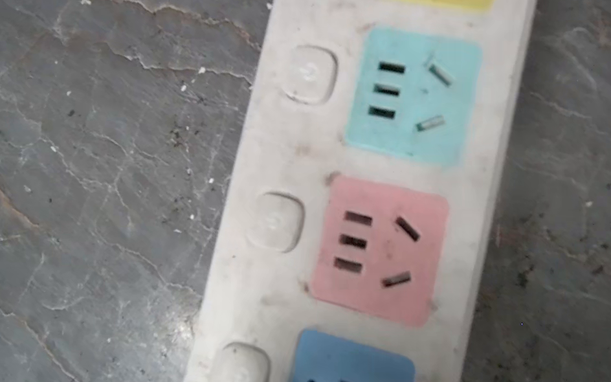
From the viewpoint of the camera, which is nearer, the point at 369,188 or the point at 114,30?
the point at 369,188

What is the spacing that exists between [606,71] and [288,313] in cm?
12.5

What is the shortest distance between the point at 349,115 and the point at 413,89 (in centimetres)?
1.9

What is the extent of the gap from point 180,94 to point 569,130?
145mm

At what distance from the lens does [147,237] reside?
0.18 m

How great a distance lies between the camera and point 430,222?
0.367ft

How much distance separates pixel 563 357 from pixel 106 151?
0.18 m

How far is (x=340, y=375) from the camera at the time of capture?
0.11m

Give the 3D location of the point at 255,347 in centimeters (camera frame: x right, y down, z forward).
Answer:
(-1.3, 4.0, 12.3)

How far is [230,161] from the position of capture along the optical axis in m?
0.17

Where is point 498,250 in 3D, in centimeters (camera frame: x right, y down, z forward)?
(6.4, 1.9, 13.6)

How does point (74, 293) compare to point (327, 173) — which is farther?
point (74, 293)

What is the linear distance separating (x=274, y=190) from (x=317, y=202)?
14 millimetres

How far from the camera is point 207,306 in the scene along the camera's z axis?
5.10 inches

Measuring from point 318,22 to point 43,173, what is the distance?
134 mm

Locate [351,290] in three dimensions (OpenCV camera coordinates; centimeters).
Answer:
(1.3, 2.5, 11.6)

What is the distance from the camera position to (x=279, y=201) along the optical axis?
0.13 meters

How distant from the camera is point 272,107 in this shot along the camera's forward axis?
13.2 cm

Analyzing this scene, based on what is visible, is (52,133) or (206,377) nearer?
(206,377)

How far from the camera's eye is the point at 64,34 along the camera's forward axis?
20.3cm

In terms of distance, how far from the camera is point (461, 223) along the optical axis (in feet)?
0.36
